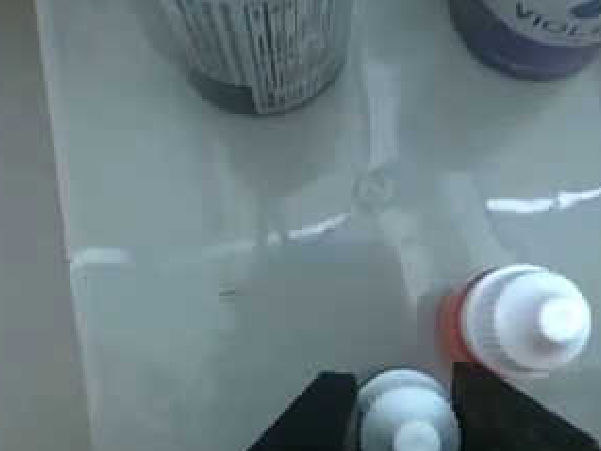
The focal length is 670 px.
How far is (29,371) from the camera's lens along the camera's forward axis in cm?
11.7

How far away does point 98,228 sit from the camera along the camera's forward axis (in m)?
0.138

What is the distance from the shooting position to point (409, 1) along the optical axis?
14.1 centimetres

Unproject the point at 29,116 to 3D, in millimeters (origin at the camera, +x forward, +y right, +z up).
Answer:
(134, -52, 21)

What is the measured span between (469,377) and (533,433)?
2.1 centimetres

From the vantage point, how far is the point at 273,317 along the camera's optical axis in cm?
13.5

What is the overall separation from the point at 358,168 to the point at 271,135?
19 mm

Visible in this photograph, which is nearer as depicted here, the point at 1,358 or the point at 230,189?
the point at 1,358

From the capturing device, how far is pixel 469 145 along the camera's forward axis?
0.137m

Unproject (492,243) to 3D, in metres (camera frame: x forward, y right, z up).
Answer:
(0.135, 0.039, -0.004)

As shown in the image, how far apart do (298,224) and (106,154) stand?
0.042 meters

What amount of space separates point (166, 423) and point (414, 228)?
0.208 ft

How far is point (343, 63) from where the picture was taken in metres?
0.137

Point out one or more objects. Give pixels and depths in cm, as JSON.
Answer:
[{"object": "tiny white-capped food coloring vial", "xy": [409, 429], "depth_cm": 8.7}]

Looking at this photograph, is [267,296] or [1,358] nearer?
[1,358]

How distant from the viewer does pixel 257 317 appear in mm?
135

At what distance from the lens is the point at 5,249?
11.7 centimetres

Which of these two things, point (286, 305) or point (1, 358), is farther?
point (286, 305)
